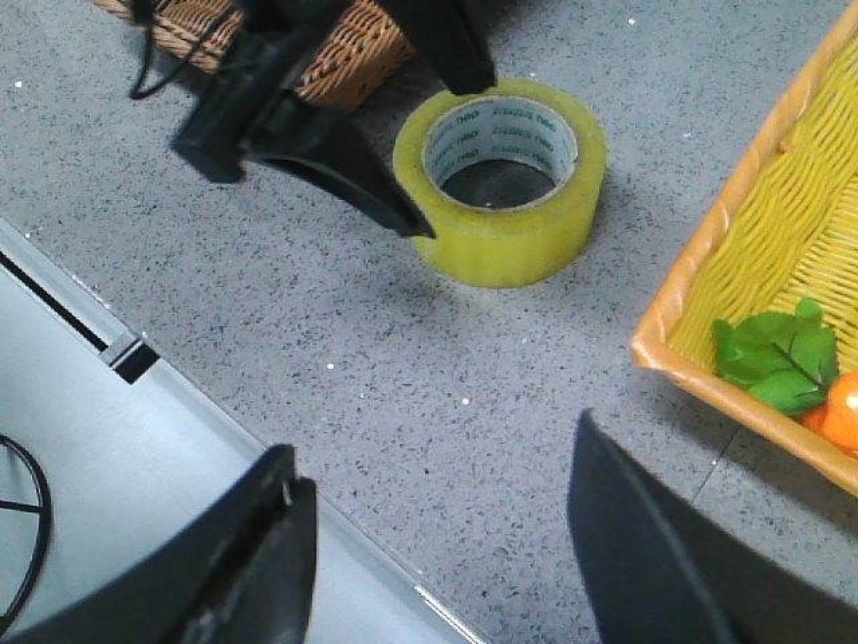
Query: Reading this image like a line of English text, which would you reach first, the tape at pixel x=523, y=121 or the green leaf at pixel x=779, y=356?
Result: the tape
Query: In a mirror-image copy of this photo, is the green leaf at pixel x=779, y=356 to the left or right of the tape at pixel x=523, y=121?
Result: left
